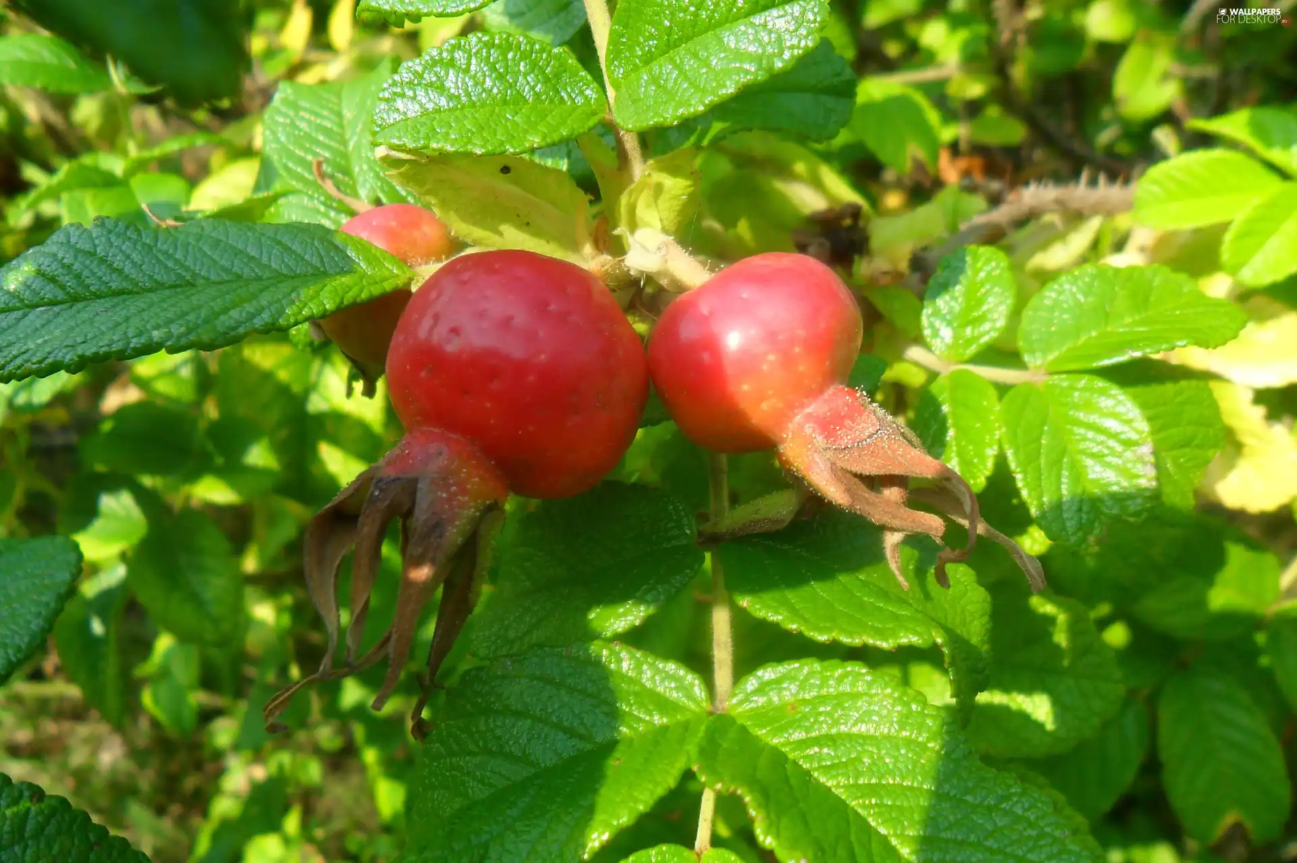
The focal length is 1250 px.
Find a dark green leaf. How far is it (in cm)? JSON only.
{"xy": [551, 753], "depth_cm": 12.8}
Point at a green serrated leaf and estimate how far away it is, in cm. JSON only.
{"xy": [872, 774], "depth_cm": 12.1}
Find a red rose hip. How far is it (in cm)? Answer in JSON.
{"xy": [475, 442], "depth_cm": 12.1}
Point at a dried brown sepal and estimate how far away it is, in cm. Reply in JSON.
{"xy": [429, 547], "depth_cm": 11.7}
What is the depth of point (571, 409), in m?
0.12
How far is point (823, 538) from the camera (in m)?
0.14
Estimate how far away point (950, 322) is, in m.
0.16
